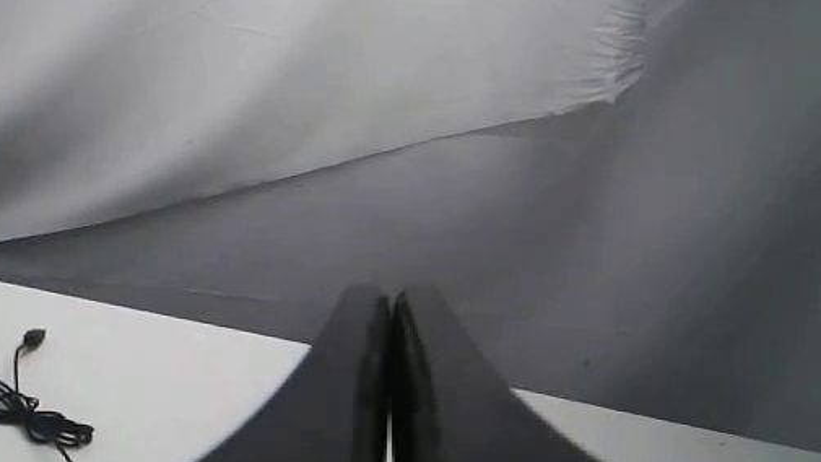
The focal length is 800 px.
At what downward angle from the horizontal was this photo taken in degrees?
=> Approximately 26°
